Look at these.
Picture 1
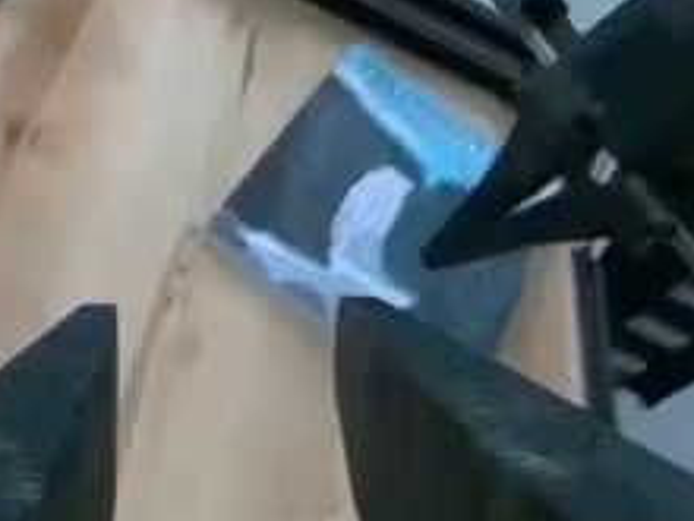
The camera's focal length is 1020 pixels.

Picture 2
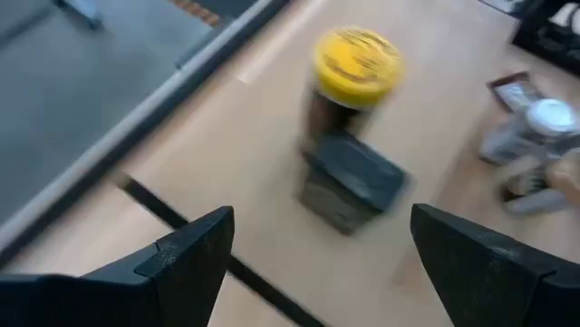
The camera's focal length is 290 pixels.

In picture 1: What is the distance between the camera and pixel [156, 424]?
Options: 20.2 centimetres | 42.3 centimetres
42.3 centimetres
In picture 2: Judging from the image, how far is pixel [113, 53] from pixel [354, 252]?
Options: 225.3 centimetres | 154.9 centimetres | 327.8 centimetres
154.9 centimetres
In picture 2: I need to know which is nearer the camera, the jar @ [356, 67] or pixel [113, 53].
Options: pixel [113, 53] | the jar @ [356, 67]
the jar @ [356, 67]
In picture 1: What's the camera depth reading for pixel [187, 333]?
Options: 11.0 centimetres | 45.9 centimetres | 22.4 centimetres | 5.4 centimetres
45.9 centimetres
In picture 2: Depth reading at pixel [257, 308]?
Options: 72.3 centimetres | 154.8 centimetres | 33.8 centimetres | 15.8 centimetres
33.8 centimetres
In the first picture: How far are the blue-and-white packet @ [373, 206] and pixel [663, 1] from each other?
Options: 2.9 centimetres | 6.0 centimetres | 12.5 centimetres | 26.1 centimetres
26.1 centimetres
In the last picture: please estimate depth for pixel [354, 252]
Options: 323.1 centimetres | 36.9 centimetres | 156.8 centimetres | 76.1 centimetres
36.9 centimetres
